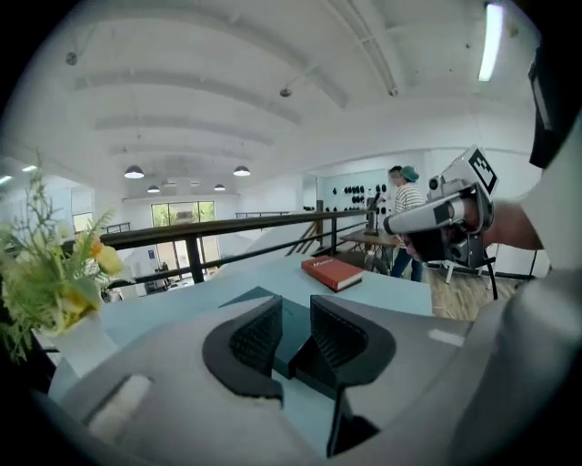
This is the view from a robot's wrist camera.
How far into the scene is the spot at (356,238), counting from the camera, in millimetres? 1457
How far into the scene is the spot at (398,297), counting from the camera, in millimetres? 397
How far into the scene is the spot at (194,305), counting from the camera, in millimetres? 403
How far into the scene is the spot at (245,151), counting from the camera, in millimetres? 5040
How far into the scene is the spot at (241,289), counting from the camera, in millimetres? 534
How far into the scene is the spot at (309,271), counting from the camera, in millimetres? 634
